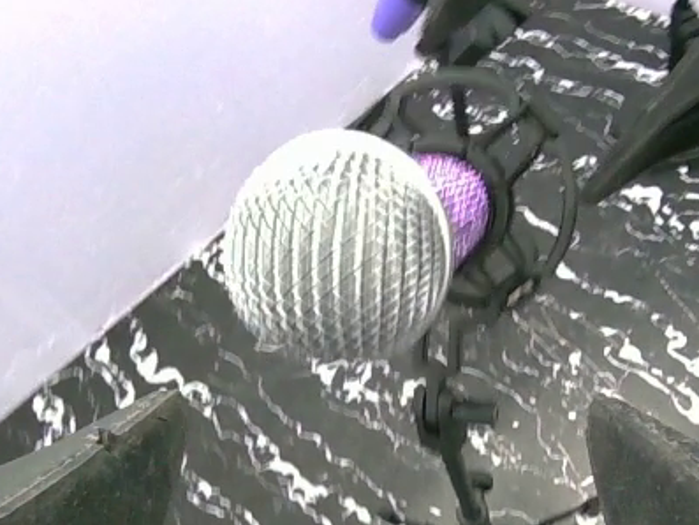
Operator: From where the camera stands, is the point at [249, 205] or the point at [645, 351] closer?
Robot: Between the point at [249, 205] and the point at [645, 351], the one that comes first in depth is the point at [249, 205].
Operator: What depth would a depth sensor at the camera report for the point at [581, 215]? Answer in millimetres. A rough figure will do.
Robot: The range from the camera to the point at [581, 215] is 703 mm.
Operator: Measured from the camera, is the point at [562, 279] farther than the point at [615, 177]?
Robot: Yep
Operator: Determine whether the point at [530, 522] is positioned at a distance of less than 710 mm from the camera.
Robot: Yep
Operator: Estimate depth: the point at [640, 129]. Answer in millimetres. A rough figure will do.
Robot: The camera is separated from the point at [640, 129] by 219 mm.
